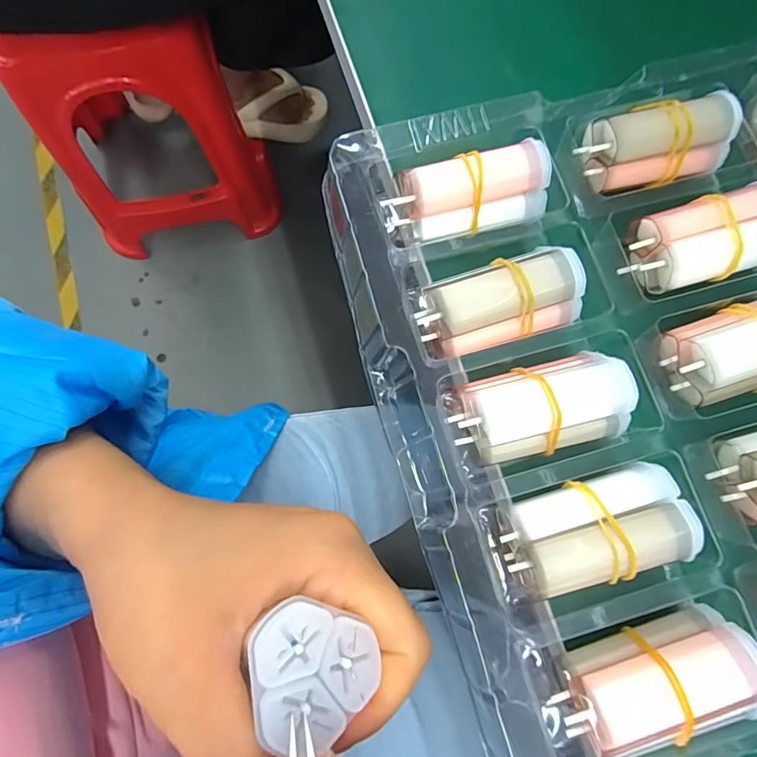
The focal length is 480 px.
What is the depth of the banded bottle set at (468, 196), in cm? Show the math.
Opposite edges: (382, 205), (552, 164)
Physical size: about 8.1 cm
Size in the image = sqrt((552 - 382)^2 + (205 - 164)^2) = 175 px
Depth = focal length * physical size / size in the image = 480 * 8.1 / 175 = 22.2 cm
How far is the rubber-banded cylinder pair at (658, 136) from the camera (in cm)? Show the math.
Opposite edges: (574, 154), (743, 115)
Physical size: about 8.3 cm
Size in the image = sqrt((743 - 574)^2 + (154 - 115)^2) = 173 px
Depth = focal length * physical size / size in the image = 480 * 8.3 / 173 = 23.0 cm
